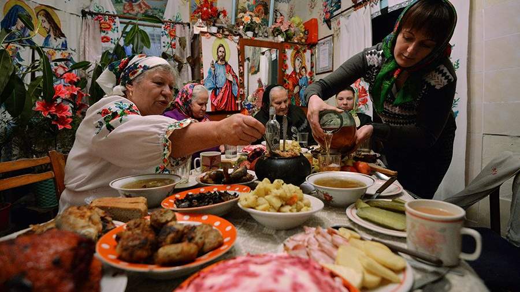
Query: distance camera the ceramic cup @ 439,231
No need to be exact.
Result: 19 inches
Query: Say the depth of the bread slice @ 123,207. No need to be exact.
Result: 25 inches
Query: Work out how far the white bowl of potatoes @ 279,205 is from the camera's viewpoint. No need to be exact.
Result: 24 inches
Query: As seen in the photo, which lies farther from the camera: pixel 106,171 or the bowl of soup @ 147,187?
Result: pixel 106,171
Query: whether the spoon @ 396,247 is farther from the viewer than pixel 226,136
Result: no
